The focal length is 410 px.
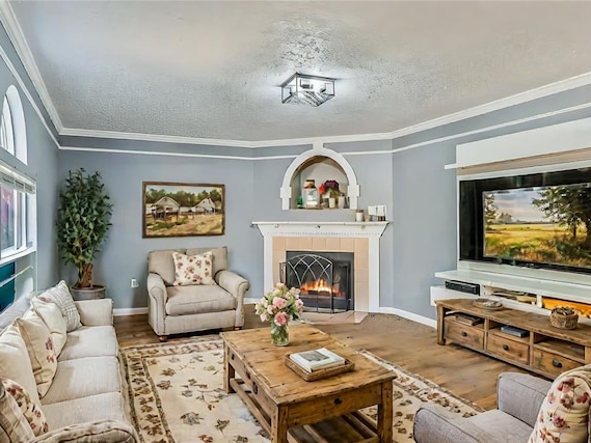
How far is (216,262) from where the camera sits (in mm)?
5217

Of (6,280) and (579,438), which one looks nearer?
(579,438)

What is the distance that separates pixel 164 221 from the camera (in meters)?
5.56

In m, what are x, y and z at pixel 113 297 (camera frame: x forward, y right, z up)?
(5.30, -2.36, -0.99)

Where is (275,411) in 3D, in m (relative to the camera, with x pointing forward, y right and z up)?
(2.06, -0.10, -0.96)

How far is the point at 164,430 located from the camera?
247cm

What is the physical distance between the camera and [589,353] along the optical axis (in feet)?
9.41

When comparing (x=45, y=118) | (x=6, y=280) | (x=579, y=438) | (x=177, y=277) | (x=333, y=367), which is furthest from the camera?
(x=177, y=277)

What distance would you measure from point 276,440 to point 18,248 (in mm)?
2605

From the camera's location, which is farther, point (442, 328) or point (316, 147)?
point (316, 147)

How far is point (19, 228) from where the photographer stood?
3.33m

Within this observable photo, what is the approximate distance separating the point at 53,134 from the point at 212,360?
10.2ft

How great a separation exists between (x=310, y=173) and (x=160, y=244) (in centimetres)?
235

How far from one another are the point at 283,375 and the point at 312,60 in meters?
2.09

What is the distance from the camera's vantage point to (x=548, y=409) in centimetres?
123

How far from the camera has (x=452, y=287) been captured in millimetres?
4162

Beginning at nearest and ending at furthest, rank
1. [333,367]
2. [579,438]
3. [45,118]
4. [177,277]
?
[579,438] → [333,367] → [45,118] → [177,277]

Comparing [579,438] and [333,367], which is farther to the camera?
[333,367]

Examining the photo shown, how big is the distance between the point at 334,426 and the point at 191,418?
0.91 m

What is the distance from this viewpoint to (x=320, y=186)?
591 centimetres

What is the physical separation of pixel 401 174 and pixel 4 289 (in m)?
4.25

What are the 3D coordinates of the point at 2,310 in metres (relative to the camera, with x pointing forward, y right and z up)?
(2.76, -1.98, -0.61)

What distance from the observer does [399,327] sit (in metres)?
4.69
